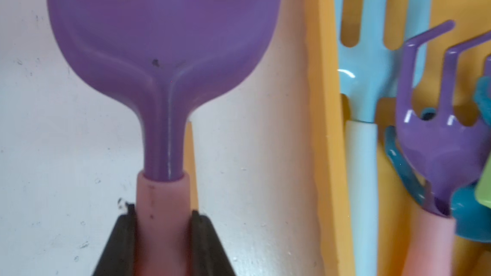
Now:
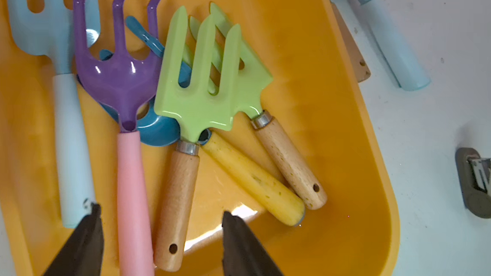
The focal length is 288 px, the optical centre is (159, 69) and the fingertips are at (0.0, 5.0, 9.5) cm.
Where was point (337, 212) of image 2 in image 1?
out of view
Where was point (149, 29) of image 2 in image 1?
[486, 88]
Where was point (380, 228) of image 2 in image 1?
out of view
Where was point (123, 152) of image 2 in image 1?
[425, 237]
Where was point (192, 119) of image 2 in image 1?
out of view
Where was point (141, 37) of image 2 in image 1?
[472, 96]
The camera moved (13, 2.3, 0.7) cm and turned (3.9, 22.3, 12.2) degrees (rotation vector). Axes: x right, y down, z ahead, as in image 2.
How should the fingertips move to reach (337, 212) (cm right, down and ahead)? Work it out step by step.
In image 1: out of view, so can't triangulate
Depth by eye ≈ 24.0 cm
Right of the camera ≈ 14.9 cm
Down from the camera ≈ 11.1 cm
From the fingertips = (right, down, depth) - fingertips = (14.9, 11.1, 24.0) - (0.0, 5.0, 9.5) = (14.9, 6.1, 14.5) cm
Between the fingers? no
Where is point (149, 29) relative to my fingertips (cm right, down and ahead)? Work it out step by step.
In image 1: (486, 88)
Lens distortion: small
Corrected for the turn = (486, 88) rotated by (-3.9, -22.3, -12.2) degrees = (301, 59)
Parallax in x = 301 - 149 = 152 px
Pixels from centre = 301 - 159 = 142 px
Depth = (focal length × move right - pixels from centre × move ahead) / parallax = (288 × 13 - 142 × 0.7) / 152 = (3744 - 99.4) / 152 = 3644.6 / 152 = 24.0 cm
Right of the camera = (x - centre x) × depth / focal length = (149 - 159) × 24.0 / 288 = -0.8 cm
Down from the camera = (y - centre y) × depth / focal length = (29 - 69) × 24.0 / 288 = -3.3 cm
From the fingertips = (right, down, depth) - fingertips = (-0.8, -3.3, 24.0) - (0.0, 5.0, 9.5) = (-0.8, -8.3, 14.5) cm
Between the fingers? no
